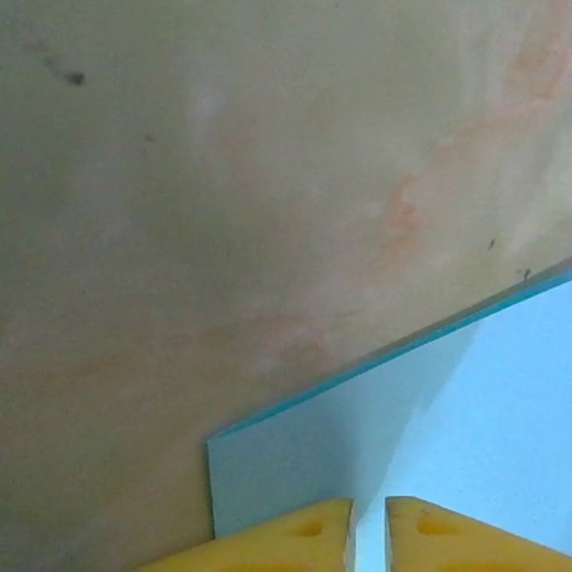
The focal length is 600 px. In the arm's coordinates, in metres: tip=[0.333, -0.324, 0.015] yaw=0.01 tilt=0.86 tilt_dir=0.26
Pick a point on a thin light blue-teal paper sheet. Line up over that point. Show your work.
Thin light blue-teal paper sheet: pixel (469, 423)
Where the gripper would land: (361, 483)
Gap right in the picture ~ 0.030 m
Gap up in the picture ~ -0.001 m
Picture right, in the arm's axes = (cos(yaw), sin(yaw)) = (cos(0.01), sin(0.01)) = (1.000, 0.010)
Picture up, in the arm's axes = (-sin(yaw), cos(yaw)) = (-0.010, 1.000)
Move = gap right * picture right + gap up * picture up = 0.030 * (1.000, 0.010) + (-0.001) * (-0.010, 1.000) = (0.030, -0.001) m
New position = tip + move = (0.333, -0.324) + (0.030, -0.001) = (0.363, -0.325) m
Distance to move = sqrt(0.030**2 + (-0.001)**2) = 0.030 m
Lined up already (within 0.02 m)? 0.030 >= 0.02, so no
